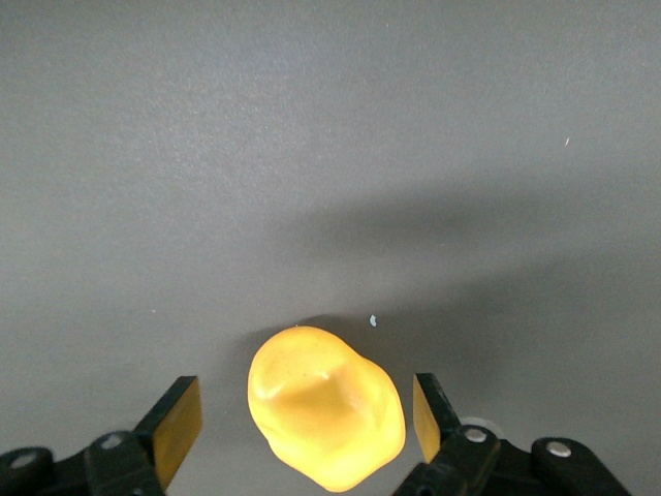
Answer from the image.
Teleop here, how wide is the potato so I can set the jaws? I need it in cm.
Maybe 8.7 cm.
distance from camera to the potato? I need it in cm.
About 19.1 cm from the camera.
